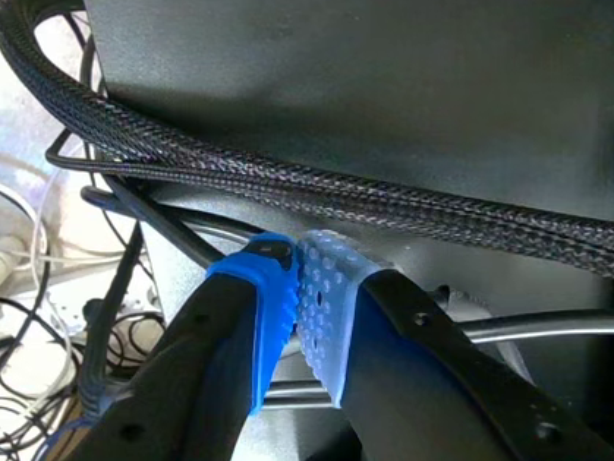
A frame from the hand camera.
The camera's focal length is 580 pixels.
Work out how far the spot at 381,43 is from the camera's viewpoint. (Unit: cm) around 15.9 cm
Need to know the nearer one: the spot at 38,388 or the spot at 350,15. the spot at 350,15
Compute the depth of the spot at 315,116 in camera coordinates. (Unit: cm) around 16.6 cm
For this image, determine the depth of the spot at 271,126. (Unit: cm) around 16.6 cm
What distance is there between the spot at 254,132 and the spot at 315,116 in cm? around 1.8 cm
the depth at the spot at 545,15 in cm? around 16.0 cm
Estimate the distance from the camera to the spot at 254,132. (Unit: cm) around 16.6 cm
